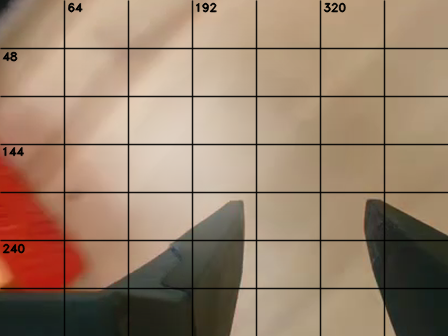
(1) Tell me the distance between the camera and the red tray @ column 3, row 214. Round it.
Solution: 7 inches
